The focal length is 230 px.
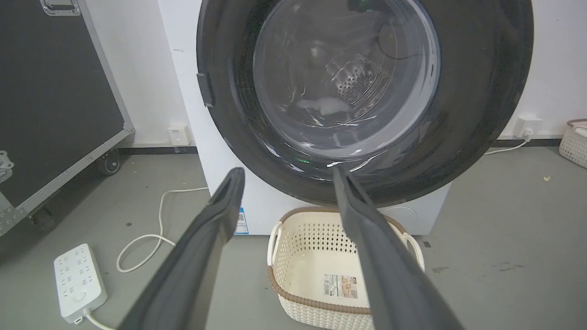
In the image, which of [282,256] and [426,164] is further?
[282,256]

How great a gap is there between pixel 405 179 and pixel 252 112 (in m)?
0.348

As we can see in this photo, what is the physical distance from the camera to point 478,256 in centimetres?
61.0

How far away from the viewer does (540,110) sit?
0.977m

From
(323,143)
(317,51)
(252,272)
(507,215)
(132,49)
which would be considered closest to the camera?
(317,51)

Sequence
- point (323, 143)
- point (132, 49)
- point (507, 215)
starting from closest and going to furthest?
1. point (323, 143)
2. point (507, 215)
3. point (132, 49)

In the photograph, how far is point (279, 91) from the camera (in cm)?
47.2

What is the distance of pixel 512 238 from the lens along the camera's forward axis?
64.9 cm

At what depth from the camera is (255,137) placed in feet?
1.557

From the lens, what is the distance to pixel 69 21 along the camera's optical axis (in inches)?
30.60

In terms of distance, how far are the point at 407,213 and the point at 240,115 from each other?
49.9 centimetres

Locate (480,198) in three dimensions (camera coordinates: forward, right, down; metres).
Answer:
(0.800, 0.690, 0.141)

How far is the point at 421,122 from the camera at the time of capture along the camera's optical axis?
1.419 feet

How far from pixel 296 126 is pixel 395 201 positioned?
26.9 centimetres

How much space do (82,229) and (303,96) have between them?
0.924 m

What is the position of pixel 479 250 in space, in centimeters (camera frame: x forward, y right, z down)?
(62.4, 53.9, 26.3)

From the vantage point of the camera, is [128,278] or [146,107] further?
[146,107]

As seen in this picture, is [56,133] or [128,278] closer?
[128,278]

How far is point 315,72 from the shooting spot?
457 millimetres

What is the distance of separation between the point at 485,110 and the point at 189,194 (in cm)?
95.9

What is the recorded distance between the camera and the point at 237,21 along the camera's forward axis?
376 mm

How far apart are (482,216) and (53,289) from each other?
133.1 centimetres

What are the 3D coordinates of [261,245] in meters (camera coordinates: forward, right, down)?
(0.678, -0.095, 0.262)
